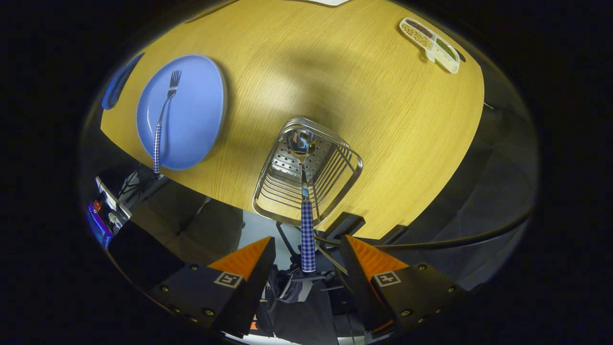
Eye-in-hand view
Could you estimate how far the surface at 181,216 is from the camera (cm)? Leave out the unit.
32.2

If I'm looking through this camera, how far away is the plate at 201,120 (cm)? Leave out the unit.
17.1

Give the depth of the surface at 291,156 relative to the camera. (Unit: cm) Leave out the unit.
22.1

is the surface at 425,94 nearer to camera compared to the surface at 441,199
Yes.

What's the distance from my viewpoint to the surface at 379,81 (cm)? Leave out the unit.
16.0

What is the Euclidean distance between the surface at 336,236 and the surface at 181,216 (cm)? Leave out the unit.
42.4

